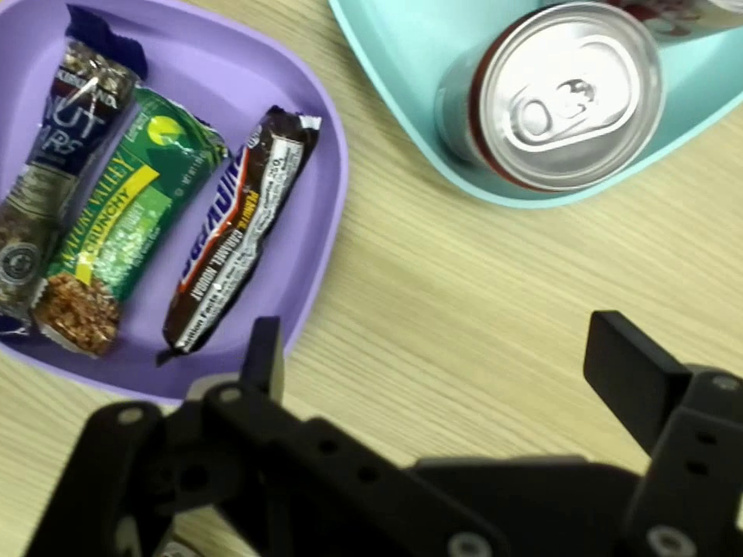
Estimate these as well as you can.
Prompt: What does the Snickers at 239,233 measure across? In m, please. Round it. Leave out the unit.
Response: 0.03

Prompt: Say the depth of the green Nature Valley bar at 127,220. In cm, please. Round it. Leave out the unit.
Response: 26

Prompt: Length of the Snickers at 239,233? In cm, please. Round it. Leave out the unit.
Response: 13

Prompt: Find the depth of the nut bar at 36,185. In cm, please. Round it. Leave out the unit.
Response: 26

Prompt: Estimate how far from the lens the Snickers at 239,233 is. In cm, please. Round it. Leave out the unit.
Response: 26

